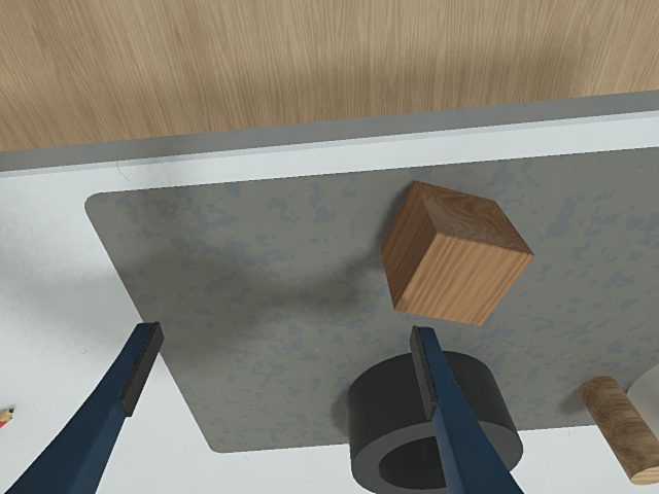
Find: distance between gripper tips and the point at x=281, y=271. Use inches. 2.7
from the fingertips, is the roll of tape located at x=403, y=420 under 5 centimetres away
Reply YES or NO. NO
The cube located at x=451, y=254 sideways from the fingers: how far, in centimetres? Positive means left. -6.4
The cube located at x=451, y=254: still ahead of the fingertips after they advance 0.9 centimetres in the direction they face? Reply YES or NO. YES
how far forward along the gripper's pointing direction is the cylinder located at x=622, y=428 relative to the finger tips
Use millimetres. 35
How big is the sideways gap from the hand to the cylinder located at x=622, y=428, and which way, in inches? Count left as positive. -8.2
